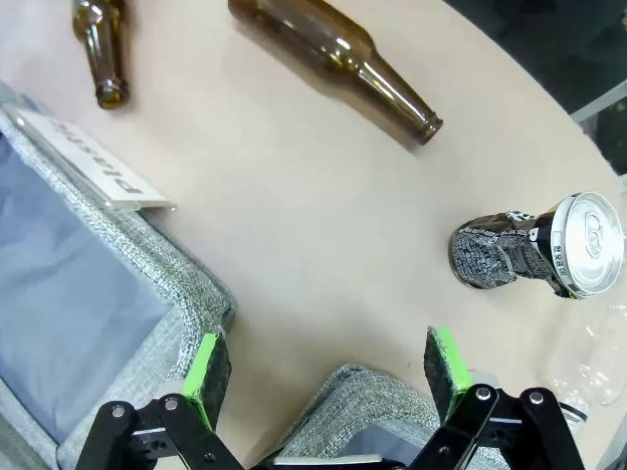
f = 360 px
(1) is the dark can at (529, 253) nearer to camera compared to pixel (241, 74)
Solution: yes
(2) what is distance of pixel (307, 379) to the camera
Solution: 24.6 centimeters
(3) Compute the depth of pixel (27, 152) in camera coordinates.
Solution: 14.7 centimeters
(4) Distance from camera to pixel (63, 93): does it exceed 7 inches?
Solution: yes
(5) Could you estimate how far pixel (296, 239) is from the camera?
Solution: 26.0 centimeters
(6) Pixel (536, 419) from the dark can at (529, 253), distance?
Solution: 13.4 centimeters
